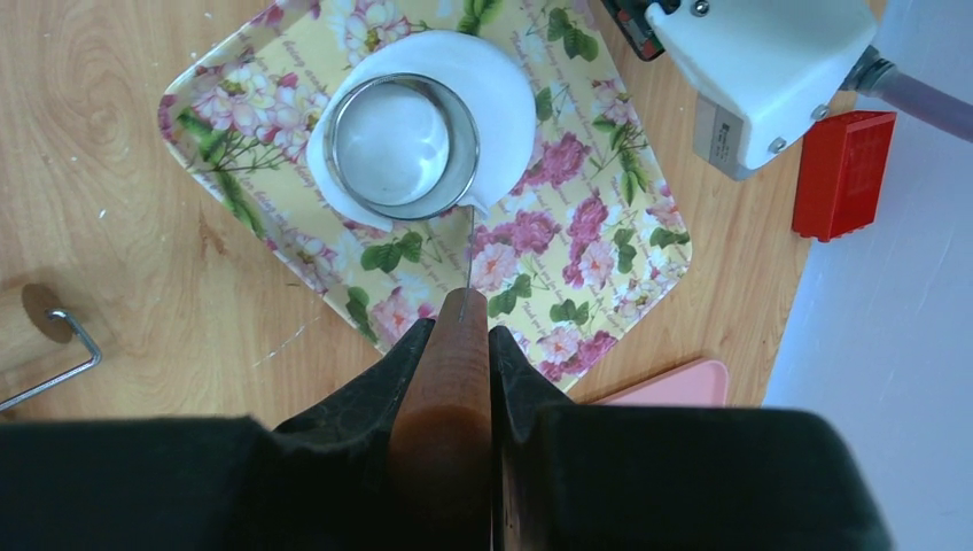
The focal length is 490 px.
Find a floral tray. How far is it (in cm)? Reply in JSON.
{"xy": [598, 254], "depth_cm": 34.8}
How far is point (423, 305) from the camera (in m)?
0.300
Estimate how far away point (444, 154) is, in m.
0.270
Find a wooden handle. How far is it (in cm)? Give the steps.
Pixel: (442, 392)
Endpoints: (399, 409), (490, 409)
Apparent span = 490 - 399 = 91 px
True span ~ 1.7 cm
Depth = focal length * true span / apparent span = 490 * 1.7 / 91 = 9.2 cm
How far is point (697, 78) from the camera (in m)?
0.172
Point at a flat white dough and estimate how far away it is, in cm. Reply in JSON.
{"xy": [506, 96], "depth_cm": 26.9}
